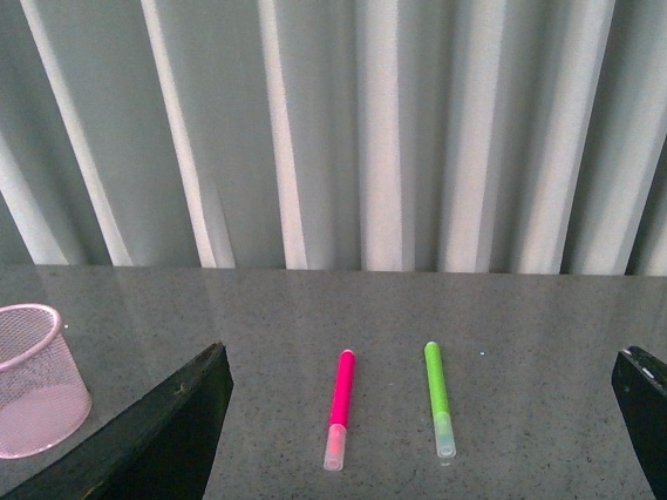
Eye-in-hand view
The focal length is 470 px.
the pink pen at 347,360 depth along approach from the gripper tips (metres):
0.283
Hand cam up/down from the gripper axis for the pink pen at 347,360:
down
the pink pen at 347,360 left-right offset relative to the gripper (metres; use signs: + is right):
-0.038
